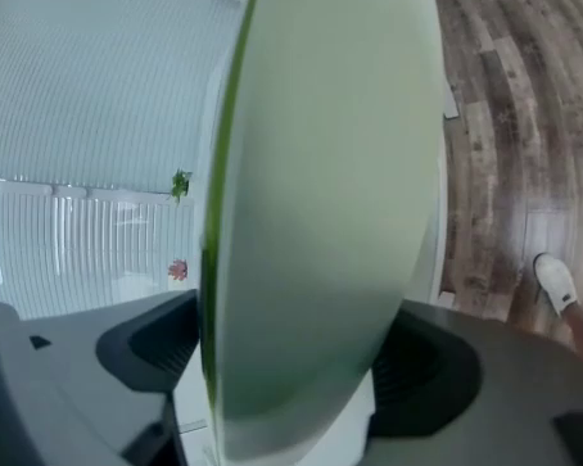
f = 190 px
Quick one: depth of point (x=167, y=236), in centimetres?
59 cm.

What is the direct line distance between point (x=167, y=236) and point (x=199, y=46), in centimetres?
78 cm.

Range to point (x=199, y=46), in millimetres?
514 mm.

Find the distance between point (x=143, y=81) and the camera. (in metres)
0.43 m.

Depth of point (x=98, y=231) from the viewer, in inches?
17 in.

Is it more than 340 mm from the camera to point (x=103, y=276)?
Yes.

